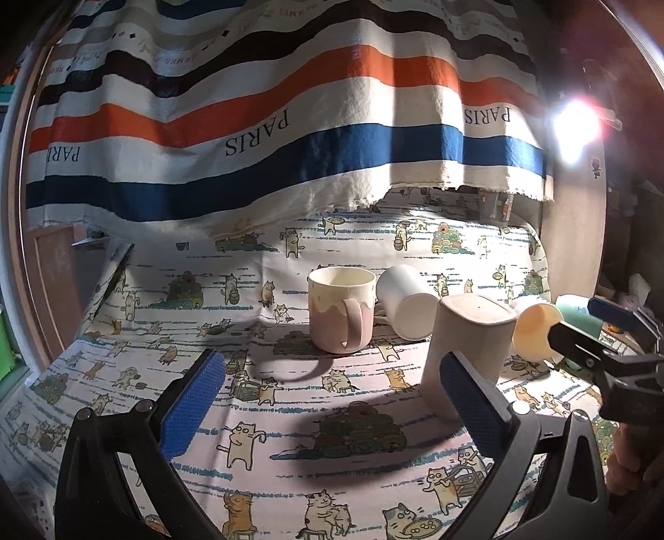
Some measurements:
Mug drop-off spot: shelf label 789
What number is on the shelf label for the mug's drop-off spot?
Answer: 789
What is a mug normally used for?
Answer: A mug is normally used for drinking hot drinks such as tea or coffee.
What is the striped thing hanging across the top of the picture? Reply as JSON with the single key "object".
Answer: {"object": "striped cloth"}
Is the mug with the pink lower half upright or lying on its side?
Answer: Upright
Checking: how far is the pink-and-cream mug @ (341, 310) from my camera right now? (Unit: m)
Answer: It's about 0.273 metres away.
